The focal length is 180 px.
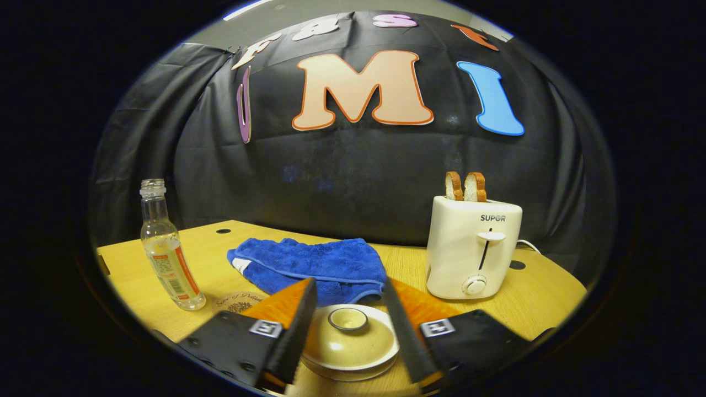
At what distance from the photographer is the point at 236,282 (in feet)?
0.805

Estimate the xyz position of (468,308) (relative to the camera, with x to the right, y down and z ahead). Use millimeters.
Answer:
(177, 185, 183)

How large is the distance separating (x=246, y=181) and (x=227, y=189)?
0.502 feet

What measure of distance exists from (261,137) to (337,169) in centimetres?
30.8

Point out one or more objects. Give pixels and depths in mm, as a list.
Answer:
- white toaster (471, 248): 188 mm
- knob (347, 318): 129 mm
- crumpled blue cloth (309, 264): 284 mm
- round brown coaster (236, 302): 186 mm

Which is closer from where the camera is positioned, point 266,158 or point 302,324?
point 302,324

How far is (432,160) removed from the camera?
15.53 inches

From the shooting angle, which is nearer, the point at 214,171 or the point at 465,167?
the point at 465,167

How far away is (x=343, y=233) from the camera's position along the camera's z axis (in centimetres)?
52.9

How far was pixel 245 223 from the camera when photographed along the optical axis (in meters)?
0.639

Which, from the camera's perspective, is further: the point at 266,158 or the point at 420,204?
the point at 266,158

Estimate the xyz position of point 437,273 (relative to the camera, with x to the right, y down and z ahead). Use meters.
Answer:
(0.126, 0.120, 0.226)

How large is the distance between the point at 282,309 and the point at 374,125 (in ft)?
1.480

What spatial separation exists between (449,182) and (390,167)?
0.549 feet

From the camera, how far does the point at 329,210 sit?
51.3 cm

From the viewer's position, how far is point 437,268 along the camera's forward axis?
22.9 cm

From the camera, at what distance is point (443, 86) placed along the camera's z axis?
0.335 metres

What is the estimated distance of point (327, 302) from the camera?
207 mm
